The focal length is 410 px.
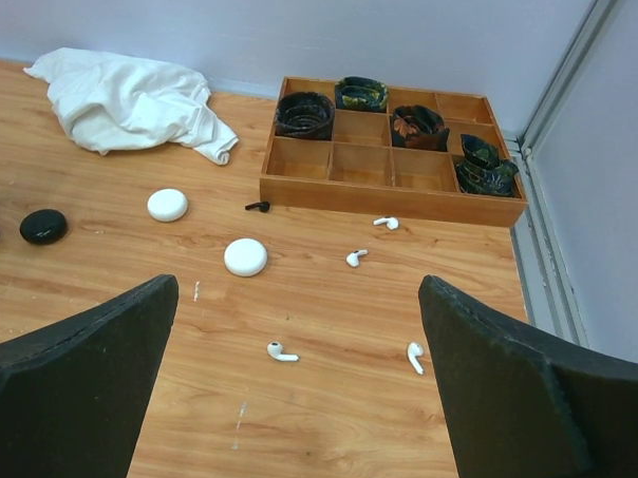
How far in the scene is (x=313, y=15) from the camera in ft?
2.106

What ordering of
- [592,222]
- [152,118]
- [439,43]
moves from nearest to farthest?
[592,222]
[152,118]
[439,43]

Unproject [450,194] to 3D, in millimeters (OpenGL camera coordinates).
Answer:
(168, 57, -526)

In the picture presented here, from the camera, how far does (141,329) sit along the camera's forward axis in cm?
12.0

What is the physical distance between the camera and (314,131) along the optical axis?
565 mm

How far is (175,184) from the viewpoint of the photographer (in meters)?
0.568

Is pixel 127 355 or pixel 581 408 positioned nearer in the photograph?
pixel 581 408

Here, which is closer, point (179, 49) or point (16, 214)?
point (16, 214)

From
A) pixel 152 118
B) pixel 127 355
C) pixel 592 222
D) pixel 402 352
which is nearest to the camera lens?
pixel 127 355

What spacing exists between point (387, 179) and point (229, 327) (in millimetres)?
298

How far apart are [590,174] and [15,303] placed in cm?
72.7

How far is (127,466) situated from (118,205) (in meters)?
0.483

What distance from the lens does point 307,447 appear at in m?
0.366

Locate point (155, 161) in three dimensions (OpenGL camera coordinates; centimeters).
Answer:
(-23.8, 11.3, -59.4)

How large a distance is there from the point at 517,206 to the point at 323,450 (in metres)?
0.381

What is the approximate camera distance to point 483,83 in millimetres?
691

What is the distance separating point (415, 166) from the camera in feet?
1.932

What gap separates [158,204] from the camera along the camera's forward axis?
1.698 ft

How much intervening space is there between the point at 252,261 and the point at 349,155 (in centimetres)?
22.4

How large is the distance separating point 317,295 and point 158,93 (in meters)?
0.411

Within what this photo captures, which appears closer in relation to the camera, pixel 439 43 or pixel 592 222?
pixel 592 222

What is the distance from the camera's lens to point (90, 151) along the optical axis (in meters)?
0.598

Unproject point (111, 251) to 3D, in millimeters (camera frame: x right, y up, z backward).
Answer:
(-248, -15, -486)
